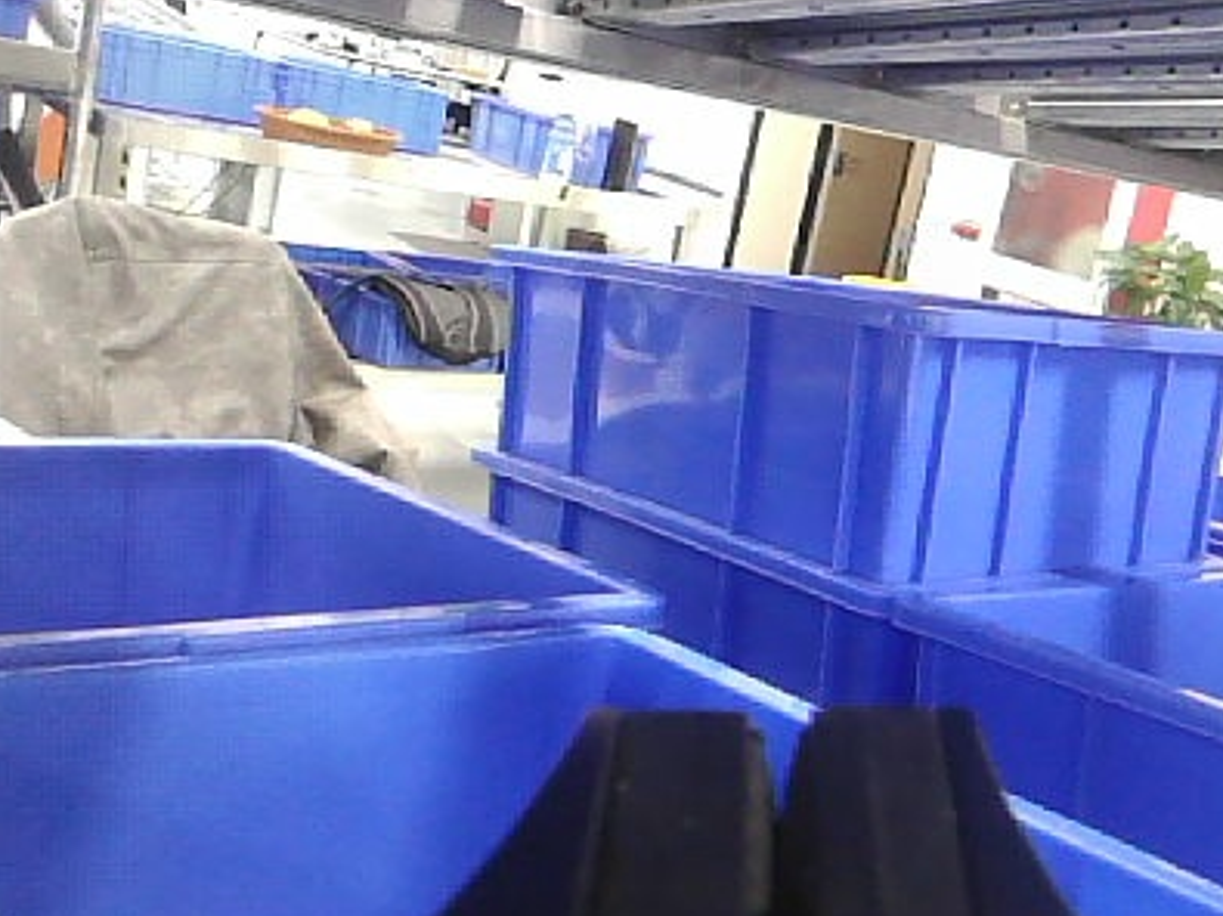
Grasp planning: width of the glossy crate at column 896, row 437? About 159 mm.
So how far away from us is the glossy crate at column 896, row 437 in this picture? About 826 mm.
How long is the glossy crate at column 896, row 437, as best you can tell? About 485 mm.
